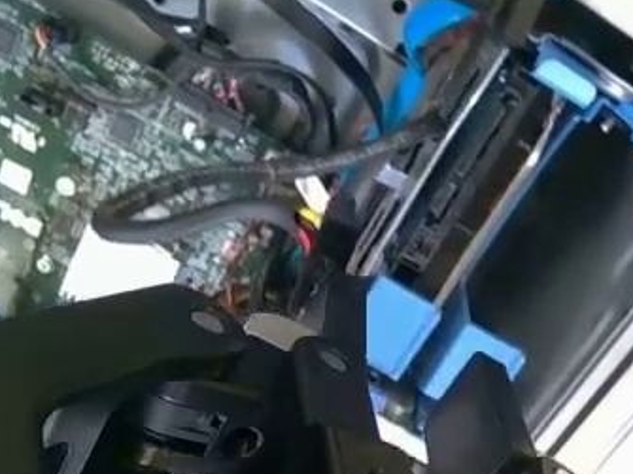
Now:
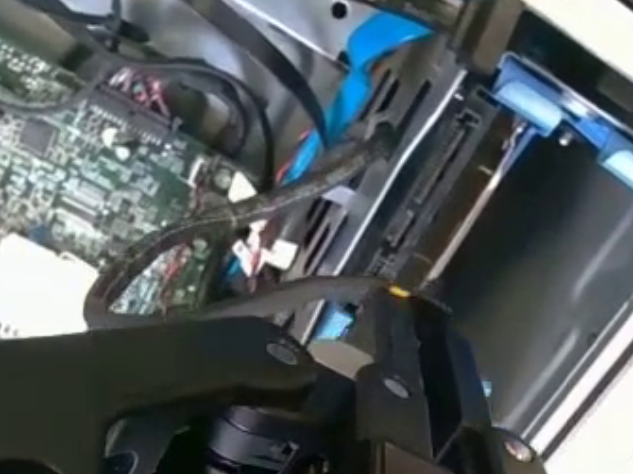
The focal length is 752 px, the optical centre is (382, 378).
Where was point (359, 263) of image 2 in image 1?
[405, 234]
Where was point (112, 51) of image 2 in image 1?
[196, 51]
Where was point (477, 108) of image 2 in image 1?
[517, 87]
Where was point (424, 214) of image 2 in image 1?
[466, 187]
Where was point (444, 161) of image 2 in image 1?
[487, 137]
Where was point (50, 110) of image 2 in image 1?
[137, 105]
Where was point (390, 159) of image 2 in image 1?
[437, 139]
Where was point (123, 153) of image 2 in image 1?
[200, 146]
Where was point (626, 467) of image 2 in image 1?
out of view
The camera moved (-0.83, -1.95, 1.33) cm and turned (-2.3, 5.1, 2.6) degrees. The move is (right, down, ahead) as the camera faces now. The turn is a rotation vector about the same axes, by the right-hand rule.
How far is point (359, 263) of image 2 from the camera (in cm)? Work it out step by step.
In image 1: (405, 234)
Lens distortion: small
Corrected for the turn = (405, 234) rotated by (2.3, -5.1, -2.6) degrees = (331, 203)
Shift in y = 203 - 263 = -60 px
Pixels from centre = 203 - 378 = -175 px
Depth = (focal length * move down - pixels from centre * move ahead) / shift = (752 * (-1.95) - (-175) * 1.33) / (-60) = (-1466.4 - (-232.75)) / (-60) = -1233.65 / (-60) = 20.6 cm
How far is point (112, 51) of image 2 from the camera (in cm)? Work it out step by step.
In image 1: (196, 51)
Lens distortion: small
Corrected for the turn = (196, 51) rotated by (2.3, -5.1, -2.6) degrees = (103, 16)
Shift in y = 16 - 51 = -35 px
Pixels from centre = 16 - 378 = -362 px
Depth = (focal length * move down - pixels from centre * move ahead) / shift = (752 * (-1.95) - (-362) * 1.33) / (-35) = (-1466.4 - (-481.46)) / (-35) = -984.94 / (-35) = 28.1 cm
